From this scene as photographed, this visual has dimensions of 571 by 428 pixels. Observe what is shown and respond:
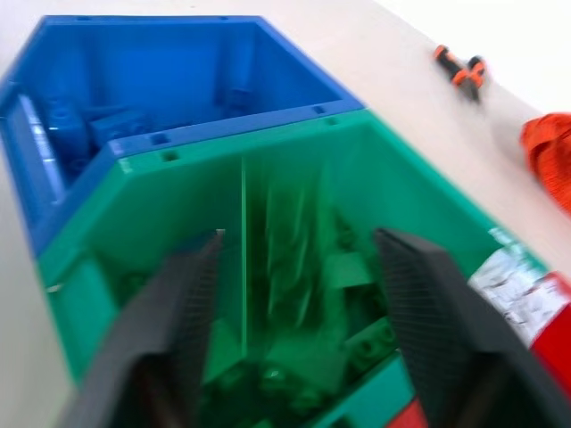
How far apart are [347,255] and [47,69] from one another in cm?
20.3

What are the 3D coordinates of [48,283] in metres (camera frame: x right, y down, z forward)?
(-0.092, 0.028, 0.138)

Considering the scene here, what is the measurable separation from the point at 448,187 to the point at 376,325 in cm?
8.3

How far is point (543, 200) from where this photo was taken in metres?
0.363

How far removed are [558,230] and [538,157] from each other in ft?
0.304

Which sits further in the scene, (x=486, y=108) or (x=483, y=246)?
(x=486, y=108)

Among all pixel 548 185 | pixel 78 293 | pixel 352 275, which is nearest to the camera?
pixel 78 293

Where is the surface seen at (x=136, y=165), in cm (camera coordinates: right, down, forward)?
(-5.6, -1.8, 13.7)

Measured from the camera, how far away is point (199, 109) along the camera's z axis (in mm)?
283

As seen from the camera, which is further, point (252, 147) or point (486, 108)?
point (486, 108)

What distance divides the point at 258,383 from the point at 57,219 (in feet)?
0.358

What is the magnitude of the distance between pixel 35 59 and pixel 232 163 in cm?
13.6

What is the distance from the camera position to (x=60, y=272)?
0.452 feet

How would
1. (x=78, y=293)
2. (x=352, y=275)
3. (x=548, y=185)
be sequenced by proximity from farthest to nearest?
(x=548, y=185) → (x=352, y=275) → (x=78, y=293)

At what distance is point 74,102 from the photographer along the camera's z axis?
22.3 cm

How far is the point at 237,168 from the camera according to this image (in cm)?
16.8

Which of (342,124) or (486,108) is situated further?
(486,108)

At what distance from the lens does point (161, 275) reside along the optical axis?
7.3 cm

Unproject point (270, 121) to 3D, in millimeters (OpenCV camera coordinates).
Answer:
(-5, -46, 180)

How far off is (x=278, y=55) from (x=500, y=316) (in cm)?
24.2

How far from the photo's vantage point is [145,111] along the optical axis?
0.847 feet

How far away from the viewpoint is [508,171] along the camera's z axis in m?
0.386

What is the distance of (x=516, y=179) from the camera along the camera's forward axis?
0.379 m
